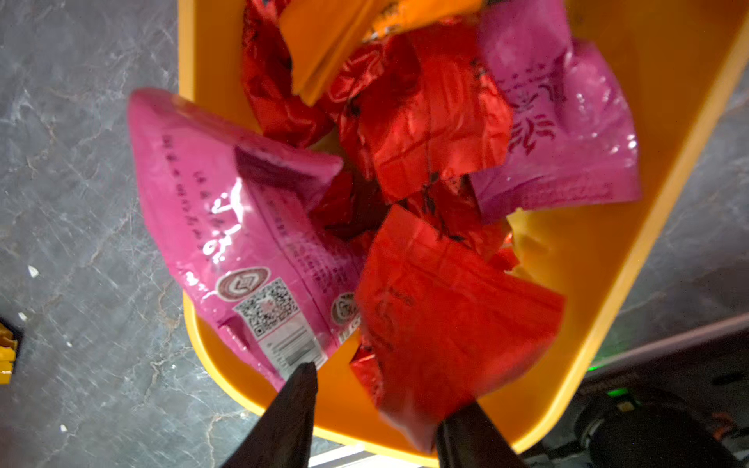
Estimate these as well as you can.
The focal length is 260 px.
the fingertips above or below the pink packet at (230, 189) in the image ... below
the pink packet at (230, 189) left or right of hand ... left
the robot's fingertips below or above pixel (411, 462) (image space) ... above
